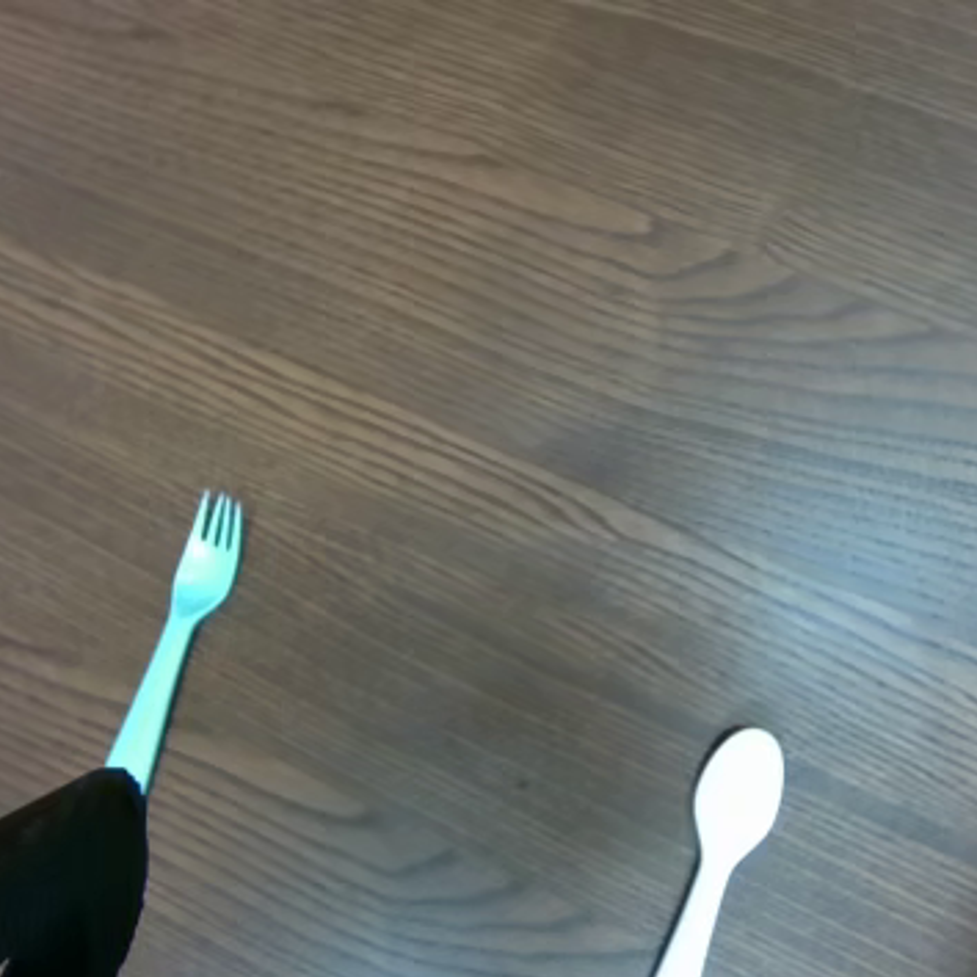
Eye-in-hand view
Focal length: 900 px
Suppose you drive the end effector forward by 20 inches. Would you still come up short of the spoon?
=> No
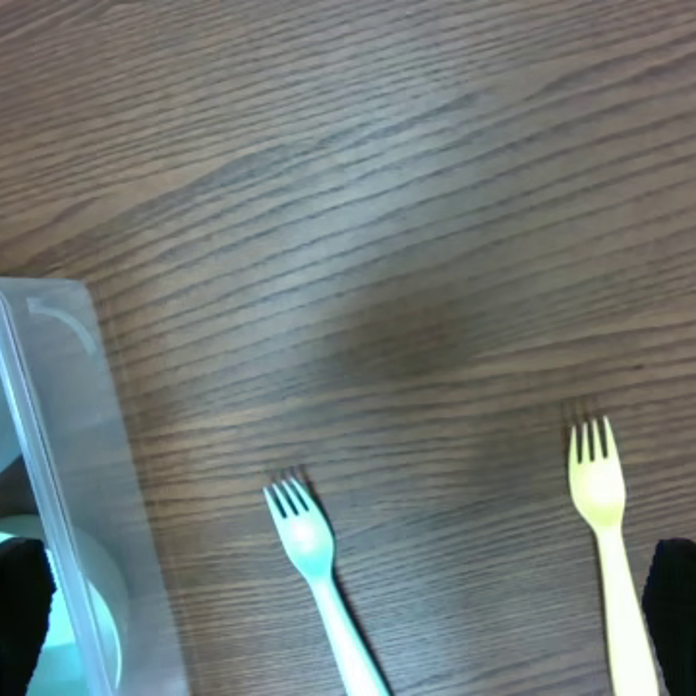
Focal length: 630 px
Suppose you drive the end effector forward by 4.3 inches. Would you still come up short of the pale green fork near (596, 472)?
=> Yes
